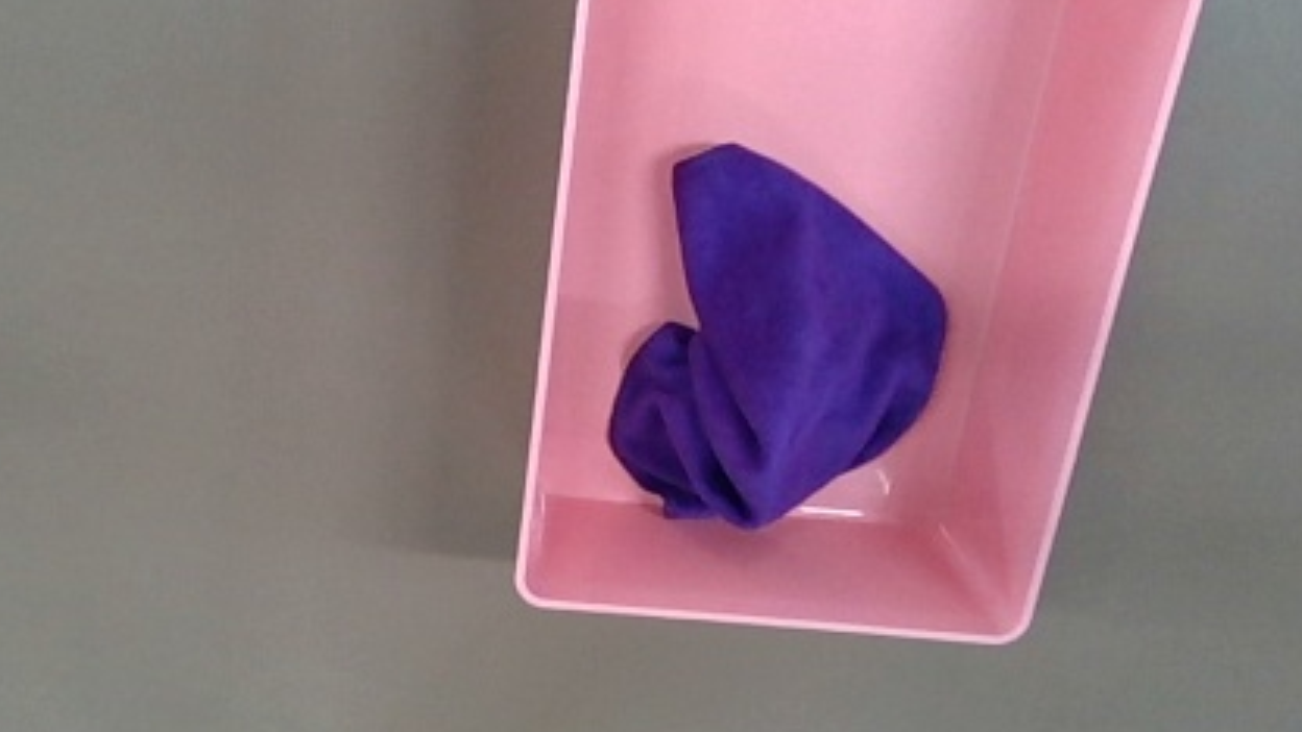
(1) The cloth near (809,361) width? (in millimeters) No need to be exact. Just the number.
Solution: 132
(2) Compute the depth of the cloth near (809,361) in camera coordinates. (in millimeters) No need to be exact. Just the number.
Solution: 564
